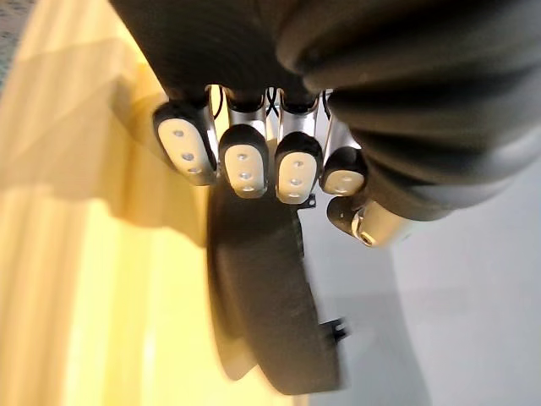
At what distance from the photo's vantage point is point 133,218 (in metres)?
0.082

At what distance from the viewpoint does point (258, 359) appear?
12.5 centimetres

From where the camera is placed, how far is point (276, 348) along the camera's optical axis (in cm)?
12.2

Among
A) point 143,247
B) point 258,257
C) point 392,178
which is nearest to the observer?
point 392,178

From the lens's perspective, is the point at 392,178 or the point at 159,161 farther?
the point at 159,161

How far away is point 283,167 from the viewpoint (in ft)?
0.314

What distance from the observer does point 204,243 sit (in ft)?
0.389

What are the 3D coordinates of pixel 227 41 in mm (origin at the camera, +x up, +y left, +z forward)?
(39, 11, 58)

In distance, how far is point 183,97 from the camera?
7.6 centimetres

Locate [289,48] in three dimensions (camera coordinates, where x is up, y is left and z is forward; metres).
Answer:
(0.033, -0.003, 0.052)

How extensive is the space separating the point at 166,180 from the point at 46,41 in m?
0.064

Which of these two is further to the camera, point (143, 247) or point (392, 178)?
point (143, 247)

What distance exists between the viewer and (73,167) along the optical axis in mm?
71

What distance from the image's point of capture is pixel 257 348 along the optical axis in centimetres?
12.0

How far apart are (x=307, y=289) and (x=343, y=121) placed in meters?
0.080

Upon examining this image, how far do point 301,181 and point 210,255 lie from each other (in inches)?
2.20

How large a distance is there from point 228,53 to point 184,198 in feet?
0.200

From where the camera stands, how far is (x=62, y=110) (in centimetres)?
7.8

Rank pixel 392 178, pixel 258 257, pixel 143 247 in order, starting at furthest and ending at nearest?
pixel 258 257 → pixel 143 247 → pixel 392 178

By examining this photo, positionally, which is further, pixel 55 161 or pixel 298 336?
pixel 298 336

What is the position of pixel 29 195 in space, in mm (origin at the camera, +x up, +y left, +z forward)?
(4, 67, 69)

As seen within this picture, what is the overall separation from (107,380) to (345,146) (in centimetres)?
9.9
